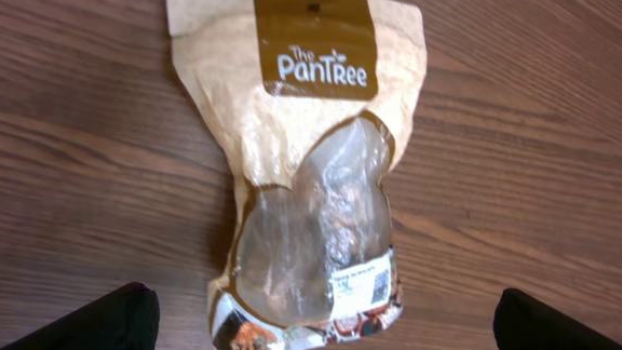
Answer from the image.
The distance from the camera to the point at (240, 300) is one hundred eighty-nine millimetres.
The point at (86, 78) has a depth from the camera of one hundred eighty-eight millimetres.
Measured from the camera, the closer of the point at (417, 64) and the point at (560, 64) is the point at (417, 64).
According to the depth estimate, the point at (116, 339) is eighty-two millimetres from the camera.
